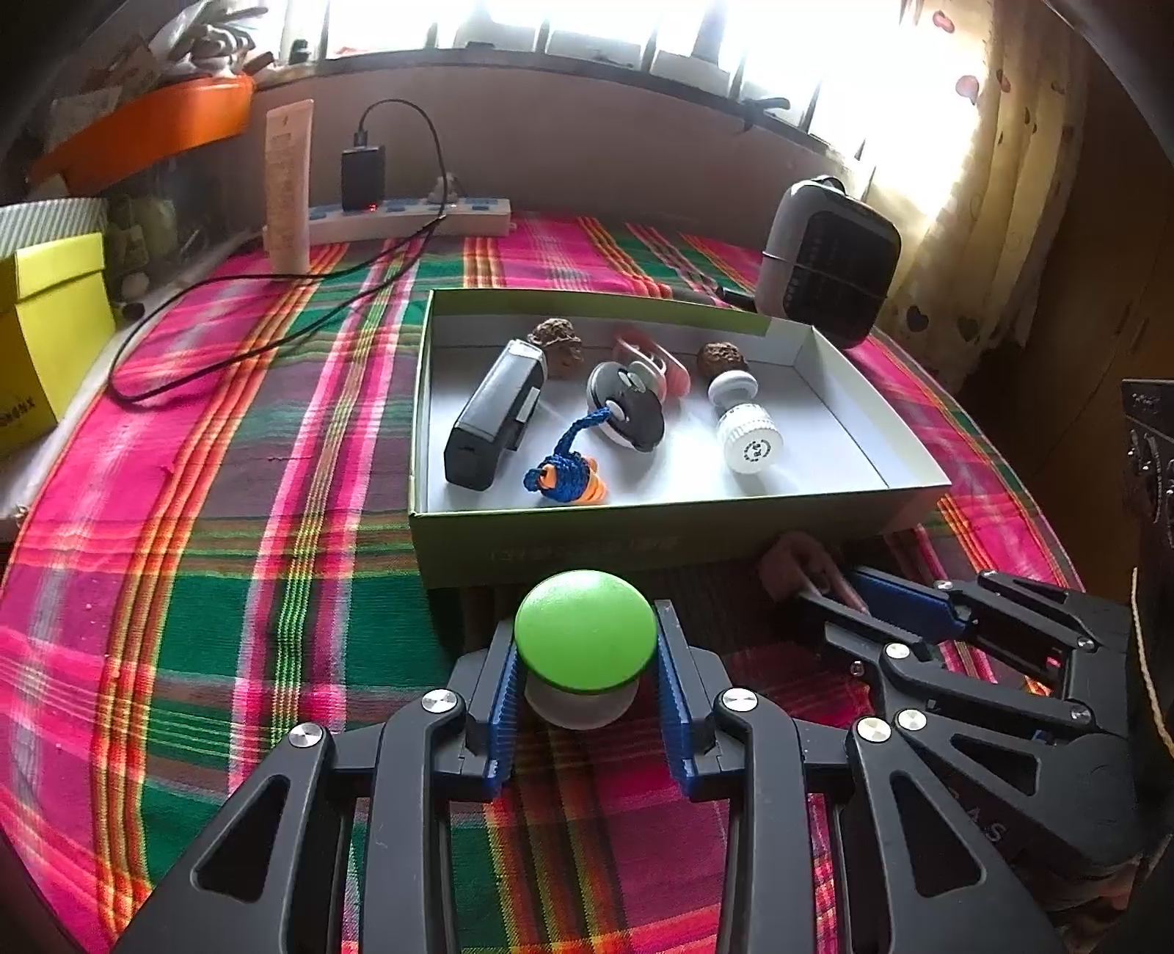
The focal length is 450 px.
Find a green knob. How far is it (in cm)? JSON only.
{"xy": [585, 627], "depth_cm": 10.0}
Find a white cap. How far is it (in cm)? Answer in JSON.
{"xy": [748, 435], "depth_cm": 17.9}
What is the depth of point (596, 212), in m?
0.51
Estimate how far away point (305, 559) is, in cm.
13.1
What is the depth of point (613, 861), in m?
0.09
